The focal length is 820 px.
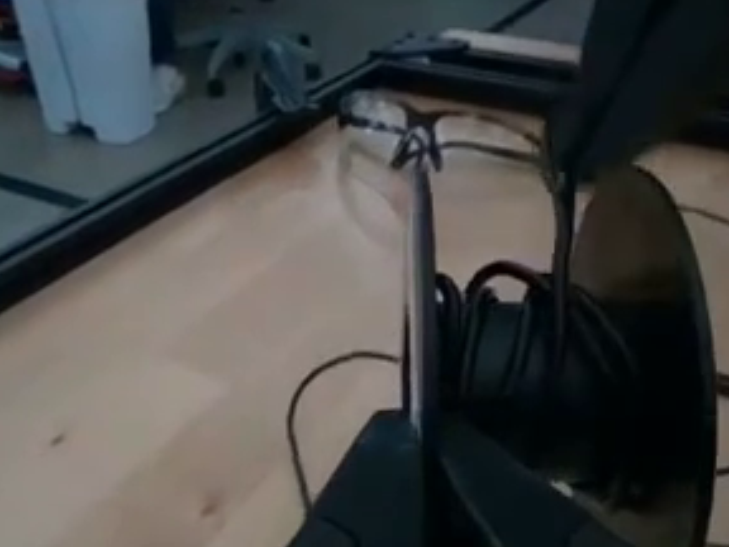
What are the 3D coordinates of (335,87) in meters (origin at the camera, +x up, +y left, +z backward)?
(0.129, 0.021, -0.579)

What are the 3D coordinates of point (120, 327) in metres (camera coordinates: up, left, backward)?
(-0.025, 0.110, -0.366)

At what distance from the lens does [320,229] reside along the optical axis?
17.46 inches

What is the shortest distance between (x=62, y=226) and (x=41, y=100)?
2486mm

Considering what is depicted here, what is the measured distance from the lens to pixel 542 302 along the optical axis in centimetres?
14.4

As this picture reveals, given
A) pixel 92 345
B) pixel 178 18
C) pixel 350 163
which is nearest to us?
pixel 92 345

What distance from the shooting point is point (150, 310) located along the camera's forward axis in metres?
0.378

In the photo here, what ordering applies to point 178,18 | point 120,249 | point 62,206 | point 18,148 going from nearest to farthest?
point 120,249
point 62,206
point 18,148
point 178,18

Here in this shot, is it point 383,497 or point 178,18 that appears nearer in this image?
point 383,497

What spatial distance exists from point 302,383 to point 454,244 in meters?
0.135

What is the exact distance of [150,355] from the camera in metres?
0.348

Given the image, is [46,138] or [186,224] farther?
[46,138]

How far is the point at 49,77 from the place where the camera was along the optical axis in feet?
8.566

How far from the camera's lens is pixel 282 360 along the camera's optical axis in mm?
346

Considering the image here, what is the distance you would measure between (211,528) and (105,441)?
6.2cm

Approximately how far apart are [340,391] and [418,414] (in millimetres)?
227

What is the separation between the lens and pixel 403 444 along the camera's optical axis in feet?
0.304

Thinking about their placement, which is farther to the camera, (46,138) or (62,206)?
(46,138)

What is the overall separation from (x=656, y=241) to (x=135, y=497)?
209 mm

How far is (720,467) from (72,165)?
2.409 meters

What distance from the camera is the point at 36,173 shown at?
2389 millimetres

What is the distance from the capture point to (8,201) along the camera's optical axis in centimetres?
223.6

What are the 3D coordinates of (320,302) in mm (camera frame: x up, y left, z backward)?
(-14, 21, -382)
